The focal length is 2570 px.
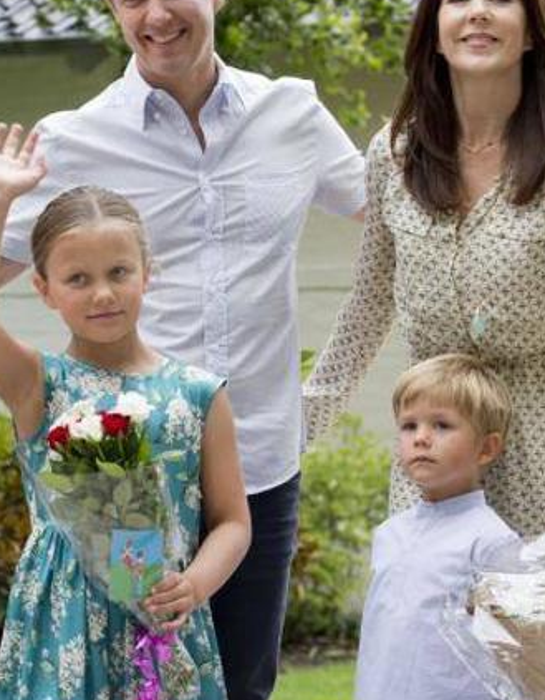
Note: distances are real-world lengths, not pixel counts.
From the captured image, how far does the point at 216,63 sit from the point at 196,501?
0.87m

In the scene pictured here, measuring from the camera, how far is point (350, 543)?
1376 cm

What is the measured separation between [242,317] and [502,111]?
0.62 m

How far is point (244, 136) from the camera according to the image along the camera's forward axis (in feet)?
16.1

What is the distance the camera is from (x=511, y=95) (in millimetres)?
4796

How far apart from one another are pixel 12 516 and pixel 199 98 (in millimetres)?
6457

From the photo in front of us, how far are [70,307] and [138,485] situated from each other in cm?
39

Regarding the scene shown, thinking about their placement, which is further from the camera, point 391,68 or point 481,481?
point 391,68

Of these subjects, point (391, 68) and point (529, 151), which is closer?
point (529, 151)

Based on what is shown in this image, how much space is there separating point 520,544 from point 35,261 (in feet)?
3.30

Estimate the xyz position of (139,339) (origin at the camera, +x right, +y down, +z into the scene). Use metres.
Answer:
(-0.24, -0.02, 4.71)

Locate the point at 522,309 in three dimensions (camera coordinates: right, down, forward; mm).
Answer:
(459, -74, 4737)

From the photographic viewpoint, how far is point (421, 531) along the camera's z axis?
473 centimetres

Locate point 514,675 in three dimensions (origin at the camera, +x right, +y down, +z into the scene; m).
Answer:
(0.41, 0.55, 4.34)

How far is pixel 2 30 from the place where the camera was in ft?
51.8

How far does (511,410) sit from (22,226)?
3.19ft

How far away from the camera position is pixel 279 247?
16.1ft

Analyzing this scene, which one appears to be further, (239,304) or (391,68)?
(391,68)

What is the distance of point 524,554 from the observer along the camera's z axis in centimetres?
446

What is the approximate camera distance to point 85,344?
4.56 meters

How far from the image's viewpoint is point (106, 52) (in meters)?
15.8
